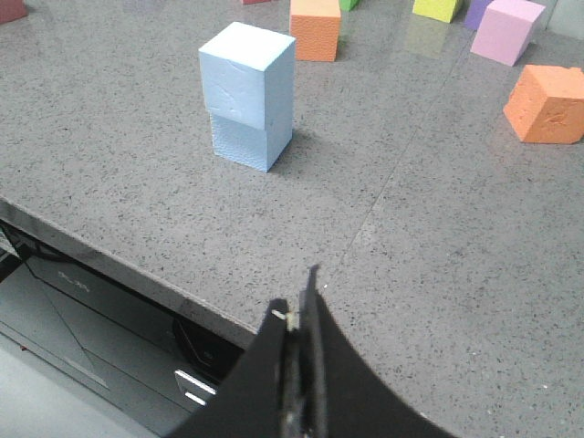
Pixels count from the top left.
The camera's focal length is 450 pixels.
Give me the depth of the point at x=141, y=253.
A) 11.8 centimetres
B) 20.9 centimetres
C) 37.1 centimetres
C) 37.1 centimetres

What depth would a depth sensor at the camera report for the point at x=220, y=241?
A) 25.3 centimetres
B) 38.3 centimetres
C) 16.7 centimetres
B) 38.3 centimetres

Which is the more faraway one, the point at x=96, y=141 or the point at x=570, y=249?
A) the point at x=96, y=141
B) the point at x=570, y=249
A) the point at x=96, y=141

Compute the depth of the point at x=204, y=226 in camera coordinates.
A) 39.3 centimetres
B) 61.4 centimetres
A) 39.3 centimetres

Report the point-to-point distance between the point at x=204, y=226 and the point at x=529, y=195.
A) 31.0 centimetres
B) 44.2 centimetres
A) 31.0 centimetres

